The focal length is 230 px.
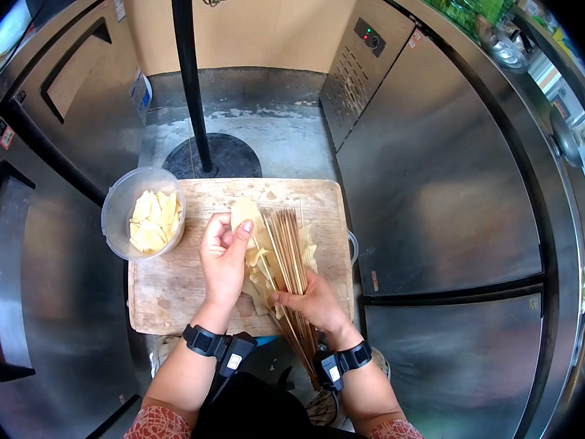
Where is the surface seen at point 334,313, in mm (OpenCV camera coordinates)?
(62, 133, 299)

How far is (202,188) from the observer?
458mm

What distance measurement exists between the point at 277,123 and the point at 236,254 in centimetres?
90.4

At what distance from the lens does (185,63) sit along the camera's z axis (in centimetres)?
34.3

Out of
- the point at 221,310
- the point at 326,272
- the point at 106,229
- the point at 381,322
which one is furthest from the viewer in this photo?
the point at 381,322

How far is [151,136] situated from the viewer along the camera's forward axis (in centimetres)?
80.5

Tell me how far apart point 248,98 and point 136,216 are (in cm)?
80.5

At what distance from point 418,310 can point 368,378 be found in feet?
0.874

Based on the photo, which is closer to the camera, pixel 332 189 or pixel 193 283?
pixel 193 283

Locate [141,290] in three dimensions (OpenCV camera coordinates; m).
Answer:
(-0.305, 0.144, 0.366)

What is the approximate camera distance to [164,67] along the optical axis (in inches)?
30.16

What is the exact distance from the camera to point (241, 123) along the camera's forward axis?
980mm

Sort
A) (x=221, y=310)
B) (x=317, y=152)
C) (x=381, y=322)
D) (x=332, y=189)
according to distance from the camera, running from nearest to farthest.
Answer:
(x=221, y=310) < (x=332, y=189) < (x=381, y=322) < (x=317, y=152)

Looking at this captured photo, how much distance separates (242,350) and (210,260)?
0.126 meters

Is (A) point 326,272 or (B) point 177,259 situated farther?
(A) point 326,272

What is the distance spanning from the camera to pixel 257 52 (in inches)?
27.38

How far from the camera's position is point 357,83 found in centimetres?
65.8

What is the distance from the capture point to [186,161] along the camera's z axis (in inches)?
31.41

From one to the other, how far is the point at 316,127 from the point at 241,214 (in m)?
0.940

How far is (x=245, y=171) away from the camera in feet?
2.777

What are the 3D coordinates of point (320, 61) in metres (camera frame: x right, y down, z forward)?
(0.135, -0.703, 0.822)

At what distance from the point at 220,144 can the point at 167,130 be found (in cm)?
30.7

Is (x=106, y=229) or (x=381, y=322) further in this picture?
(x=381, y=322)
